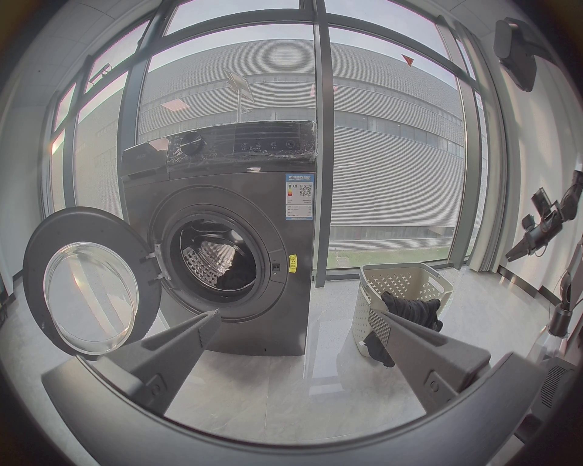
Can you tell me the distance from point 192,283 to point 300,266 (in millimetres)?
391

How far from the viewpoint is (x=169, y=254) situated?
0.413 meters

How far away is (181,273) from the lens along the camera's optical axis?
1.522 ft

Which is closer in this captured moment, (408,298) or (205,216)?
(205,216)

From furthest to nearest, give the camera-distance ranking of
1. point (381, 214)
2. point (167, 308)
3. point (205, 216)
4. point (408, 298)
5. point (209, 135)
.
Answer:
1. point (381, 214)
2. point (408, 298)
3. point (167, 308)
4. point (205, 216)
5. point (209, 135)

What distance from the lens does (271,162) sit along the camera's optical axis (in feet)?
1.109

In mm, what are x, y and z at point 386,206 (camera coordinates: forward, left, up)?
(1036, -696, 189)

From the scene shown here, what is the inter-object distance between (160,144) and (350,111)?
102.8 cm

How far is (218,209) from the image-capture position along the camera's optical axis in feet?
1.249

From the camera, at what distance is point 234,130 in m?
0.317

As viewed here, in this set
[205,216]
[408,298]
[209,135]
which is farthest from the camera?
[408,298]

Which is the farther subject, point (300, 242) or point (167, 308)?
point (167, 308)

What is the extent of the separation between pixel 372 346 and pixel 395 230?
94.8 centimetres

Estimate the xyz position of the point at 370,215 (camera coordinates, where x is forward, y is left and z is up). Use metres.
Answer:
(1.053, -0.565, 0.122)

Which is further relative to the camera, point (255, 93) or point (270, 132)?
point (255, 93)

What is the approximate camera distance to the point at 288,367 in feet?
1.726

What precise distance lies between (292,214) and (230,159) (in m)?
0.197

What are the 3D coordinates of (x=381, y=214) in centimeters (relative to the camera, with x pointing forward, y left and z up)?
(105.5, -66.3, 12.9)

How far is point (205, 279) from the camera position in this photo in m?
0.542

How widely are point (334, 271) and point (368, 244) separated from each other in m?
0.336

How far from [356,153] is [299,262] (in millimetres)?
867

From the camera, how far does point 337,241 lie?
3.645 ft

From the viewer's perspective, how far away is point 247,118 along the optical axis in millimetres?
829
